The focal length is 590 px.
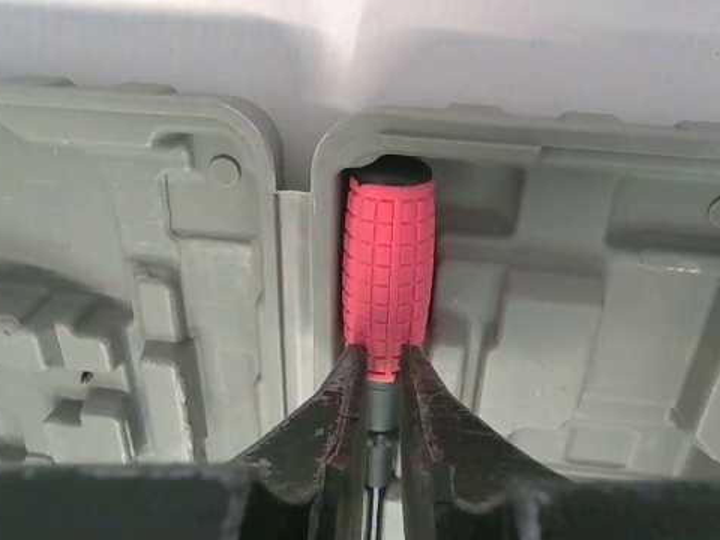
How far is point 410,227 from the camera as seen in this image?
0.14 meters

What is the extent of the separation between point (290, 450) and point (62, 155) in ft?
0.37

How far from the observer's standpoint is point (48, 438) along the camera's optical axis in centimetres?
19.2

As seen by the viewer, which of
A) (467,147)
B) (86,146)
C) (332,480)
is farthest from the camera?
(86,146)

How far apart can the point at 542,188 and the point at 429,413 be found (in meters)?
0.07

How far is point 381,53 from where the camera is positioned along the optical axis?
0.14 meters

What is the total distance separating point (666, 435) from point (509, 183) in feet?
0.28

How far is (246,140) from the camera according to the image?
137 millimetres

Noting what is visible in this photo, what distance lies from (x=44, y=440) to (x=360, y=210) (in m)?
0.14

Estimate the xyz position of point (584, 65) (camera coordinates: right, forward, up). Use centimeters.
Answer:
(5.2, 13.4, 4.7)

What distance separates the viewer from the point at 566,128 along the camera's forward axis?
0.12 metres

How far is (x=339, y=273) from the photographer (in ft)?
0.48

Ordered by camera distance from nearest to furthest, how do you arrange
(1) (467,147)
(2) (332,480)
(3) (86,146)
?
(2) (332,480) → (1) (467,147) → (3) (86,146)

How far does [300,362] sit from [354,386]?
46 millimetres

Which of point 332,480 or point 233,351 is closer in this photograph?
point 332,480

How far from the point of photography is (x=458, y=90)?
140 millimetres

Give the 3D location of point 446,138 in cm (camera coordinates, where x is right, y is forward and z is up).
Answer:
(1.9, 12.7, 2.8)

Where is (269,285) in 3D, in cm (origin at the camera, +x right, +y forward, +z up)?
(-2.3, 14.9, -0.4)

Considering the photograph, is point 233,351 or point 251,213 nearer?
point 251,213

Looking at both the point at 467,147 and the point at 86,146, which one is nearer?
the point at 467,147

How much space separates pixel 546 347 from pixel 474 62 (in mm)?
76

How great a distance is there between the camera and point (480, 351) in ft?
0.53

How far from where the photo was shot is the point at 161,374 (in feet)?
0.58
